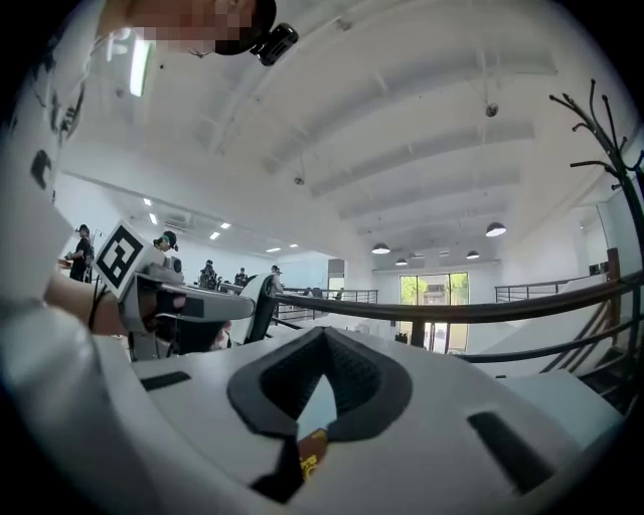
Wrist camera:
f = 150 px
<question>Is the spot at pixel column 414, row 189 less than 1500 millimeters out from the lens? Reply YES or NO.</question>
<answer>NO</answer>
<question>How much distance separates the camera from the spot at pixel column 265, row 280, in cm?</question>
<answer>It's 94.2 centimeters away.</answer>
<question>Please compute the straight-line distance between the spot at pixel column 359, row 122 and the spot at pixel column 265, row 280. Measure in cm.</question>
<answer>Looks like 276.1 centimeters.</answer>
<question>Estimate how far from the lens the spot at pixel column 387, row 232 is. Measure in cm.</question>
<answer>That's 533.4 centimeters.</answer>
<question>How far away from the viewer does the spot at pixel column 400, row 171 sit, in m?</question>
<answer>I'd say 3.090 meters.</answer>
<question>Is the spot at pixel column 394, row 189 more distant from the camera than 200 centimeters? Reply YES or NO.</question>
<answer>YES</answer>
